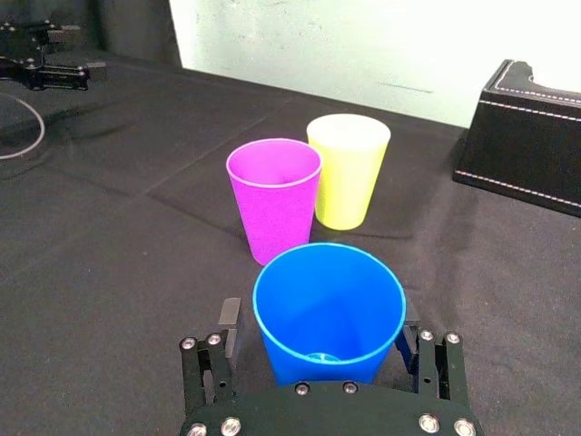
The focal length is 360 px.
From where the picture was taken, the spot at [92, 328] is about 9.1 inches away.
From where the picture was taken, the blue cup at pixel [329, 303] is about 7.6 inches away.
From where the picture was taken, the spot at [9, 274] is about 10.5 inches away.
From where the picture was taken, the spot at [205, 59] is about 39.5 inches away.
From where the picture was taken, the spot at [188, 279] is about 10.4 inches away.
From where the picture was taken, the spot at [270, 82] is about 36.2 inches away.
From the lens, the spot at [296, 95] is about 22.3 inches away.
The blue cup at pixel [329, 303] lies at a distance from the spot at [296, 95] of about 17.6 inches.
